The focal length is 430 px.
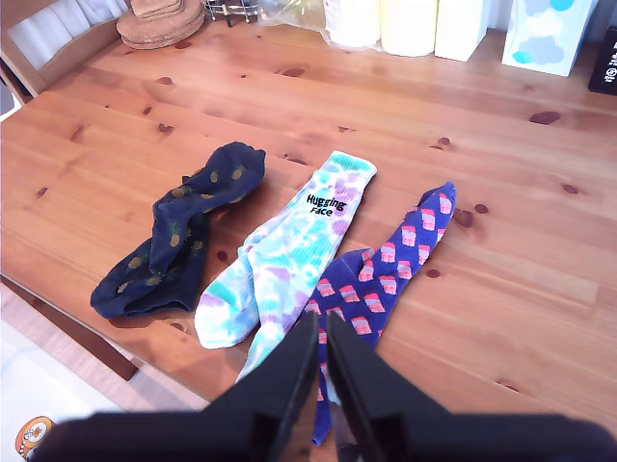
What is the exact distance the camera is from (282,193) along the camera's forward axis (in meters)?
0.578

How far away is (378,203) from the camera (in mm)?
542

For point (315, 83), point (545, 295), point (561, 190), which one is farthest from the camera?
point (315, 83)

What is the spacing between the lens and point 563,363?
0.390 meters

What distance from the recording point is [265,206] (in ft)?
1.864

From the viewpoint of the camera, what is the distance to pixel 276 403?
8.1 centimetres

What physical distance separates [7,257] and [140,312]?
24.2 centimetres

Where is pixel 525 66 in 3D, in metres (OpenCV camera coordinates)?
(0.320, -0.254, 0.667)

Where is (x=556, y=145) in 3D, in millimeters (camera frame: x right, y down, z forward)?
(307, -112, 558)

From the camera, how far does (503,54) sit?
0.675 meters

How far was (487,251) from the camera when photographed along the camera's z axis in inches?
18.66

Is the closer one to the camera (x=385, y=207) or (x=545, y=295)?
(x=545, y=295)

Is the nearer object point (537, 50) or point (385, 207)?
point (385, 207)

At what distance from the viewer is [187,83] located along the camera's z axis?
79.2 cm

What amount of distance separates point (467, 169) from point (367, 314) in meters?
0.246

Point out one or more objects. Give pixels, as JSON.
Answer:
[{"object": "pastel tie-dye sock", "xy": [289, 246]}]

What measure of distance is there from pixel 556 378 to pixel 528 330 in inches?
1.88

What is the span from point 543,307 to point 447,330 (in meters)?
0.095
